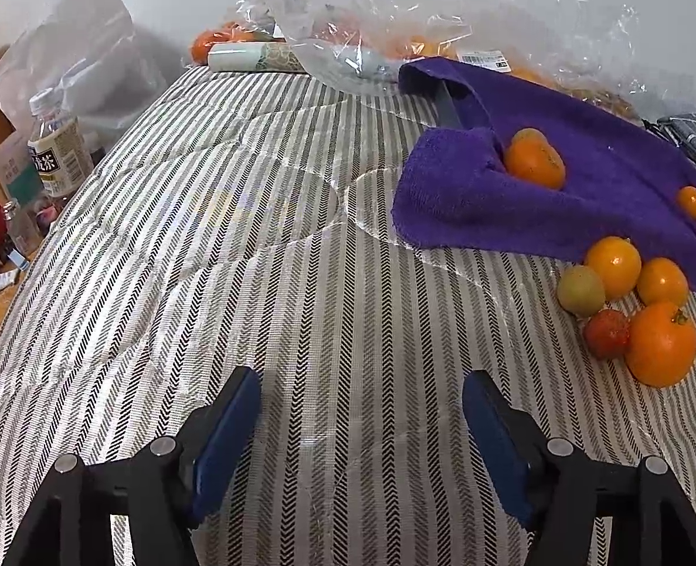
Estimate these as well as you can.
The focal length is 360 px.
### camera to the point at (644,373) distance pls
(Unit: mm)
about 121 mm

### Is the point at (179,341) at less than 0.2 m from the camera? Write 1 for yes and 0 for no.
1

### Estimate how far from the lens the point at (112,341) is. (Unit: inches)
about 4.9 in

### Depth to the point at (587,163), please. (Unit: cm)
about 25.1 cm

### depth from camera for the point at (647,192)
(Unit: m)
about 0.243 m

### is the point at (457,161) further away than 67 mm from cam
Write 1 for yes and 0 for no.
1

